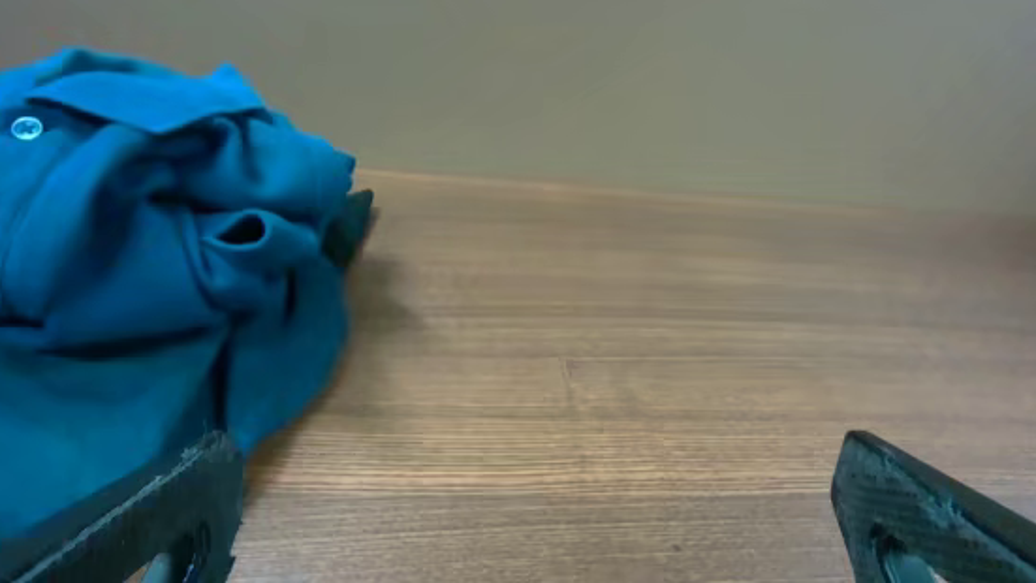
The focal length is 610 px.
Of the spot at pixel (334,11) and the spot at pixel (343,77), the spot at pixel (343,77) is lower.
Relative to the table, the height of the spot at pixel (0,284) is 0.10 m.
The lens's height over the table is 0.25 m.
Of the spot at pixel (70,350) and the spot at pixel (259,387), the spot at pixel (259,387) is lower.
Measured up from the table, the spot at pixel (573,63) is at 0.12 m.
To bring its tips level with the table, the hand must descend 0.17 m.
